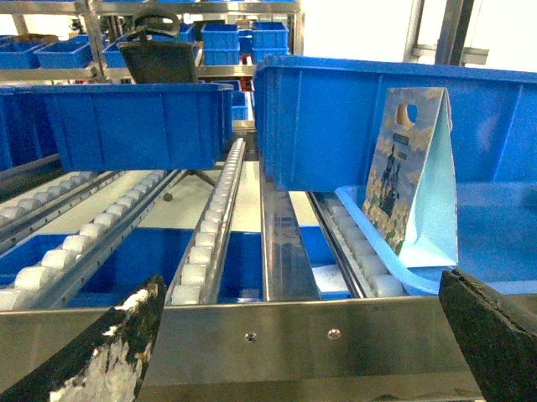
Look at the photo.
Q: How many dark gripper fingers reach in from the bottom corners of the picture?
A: There are two gripper fingers.
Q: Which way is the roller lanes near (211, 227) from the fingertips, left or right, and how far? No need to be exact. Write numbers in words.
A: Left nine centimetres.
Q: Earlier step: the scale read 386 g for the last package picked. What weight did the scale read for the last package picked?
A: 386 g
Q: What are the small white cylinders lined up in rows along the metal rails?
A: Conveyor rollers
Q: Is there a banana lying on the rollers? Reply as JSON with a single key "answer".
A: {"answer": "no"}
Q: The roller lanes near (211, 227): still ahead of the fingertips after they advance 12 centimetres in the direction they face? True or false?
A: True.
